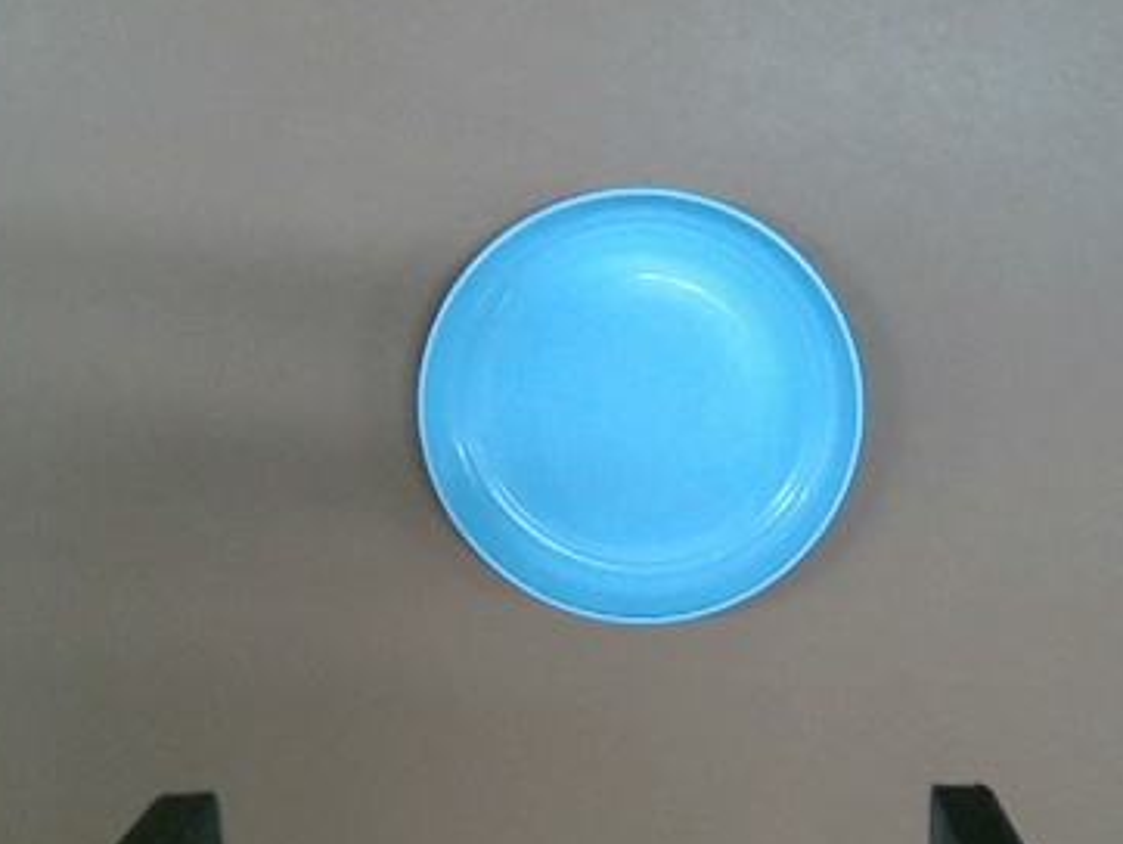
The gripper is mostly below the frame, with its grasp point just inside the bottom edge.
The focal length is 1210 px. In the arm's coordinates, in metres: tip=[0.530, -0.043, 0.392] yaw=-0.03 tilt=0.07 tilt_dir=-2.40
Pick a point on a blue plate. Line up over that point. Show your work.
Blue plate: at (640, 392)
Spot straight below the gripper: (667, 359)
Offset right in the image ≈ -0.013 m
Offset up in the image ≈ -0.015 m
Image right, in the arm's axes = (cos(yaw), sin(yaw)) = (cos(-0.03), sin(-0.03)) = (1.000, -0.030)
Image up, in the arm's axes = (-sin(yaw), cos(yaw)) = (0.030, 1.000)
Move = offset right · image right + offset up · image up = -0.013 · (1.000, -0.030) + (-0.015) · (0.030, 1.000) = (-0.013, -0.015) m
Goal = tip + move = (0.530, -0.043) + (-0.013, -0.015) = (0.517, -0.058) m
Length of the move = √((-0.013)² + (-0.015)²) = 0.01985 m
Lined up before moving (within 0.02 m)? 0.01985 < 0.02, so yes
